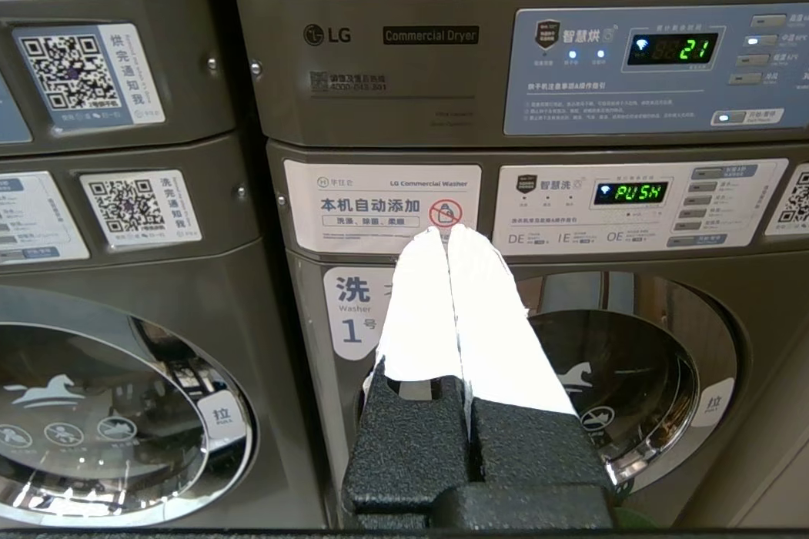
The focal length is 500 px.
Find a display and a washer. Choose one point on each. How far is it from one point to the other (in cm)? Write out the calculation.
Display: pixel (657, 48), depth ≈ 39.8 cm
Washer: pixel (640, 125), depth ≈ 43.6 cm
Offset across the image ≈ 5.1 cm
Depth offset = 43.6 − 39.8 = 3.8 cm
Straight-line distance = √(offset across the image² + depth offset²) = √(5.1² + 3.8²) = 6.4 cm
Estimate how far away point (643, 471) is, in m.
0.789
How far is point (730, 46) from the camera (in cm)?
40.0
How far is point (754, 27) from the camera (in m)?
0.392
